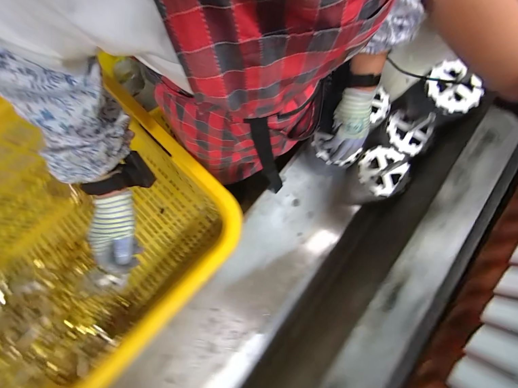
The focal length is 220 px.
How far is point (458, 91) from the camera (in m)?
0.509
